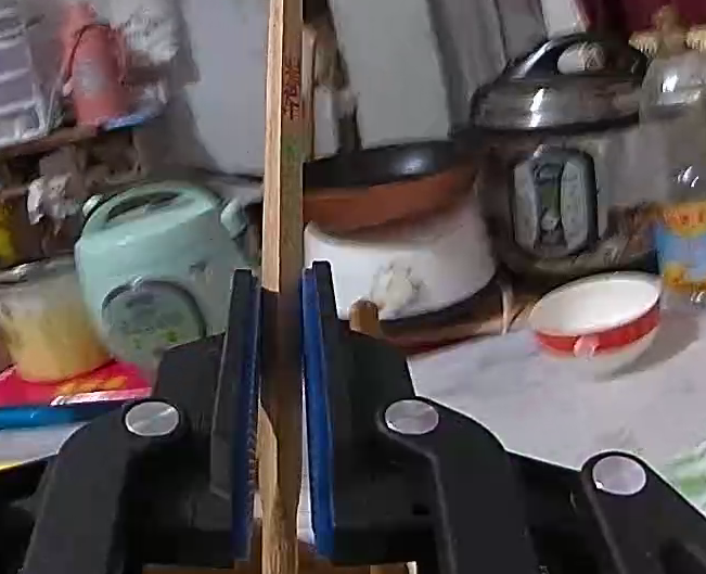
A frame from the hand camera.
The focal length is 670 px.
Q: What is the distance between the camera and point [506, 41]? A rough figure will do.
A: 211 cm.
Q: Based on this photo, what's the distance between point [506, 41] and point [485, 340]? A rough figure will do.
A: 170 cm.
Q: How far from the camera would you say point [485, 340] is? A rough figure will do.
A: 70 cm.
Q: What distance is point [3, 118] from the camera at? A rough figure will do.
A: 179 cm.
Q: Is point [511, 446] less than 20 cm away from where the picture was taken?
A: Nope.
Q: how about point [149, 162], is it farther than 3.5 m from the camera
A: Nope.
